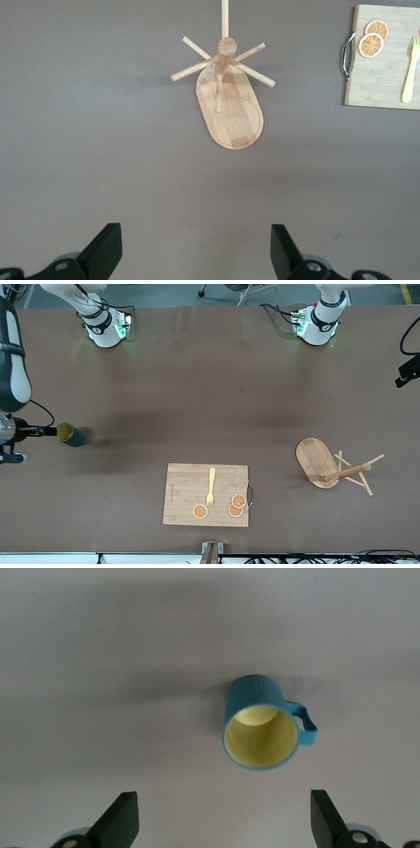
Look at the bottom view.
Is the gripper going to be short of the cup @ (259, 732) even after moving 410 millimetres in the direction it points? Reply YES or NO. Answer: NO
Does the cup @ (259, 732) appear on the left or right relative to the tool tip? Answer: For the cup @ (259, 732), it's right.
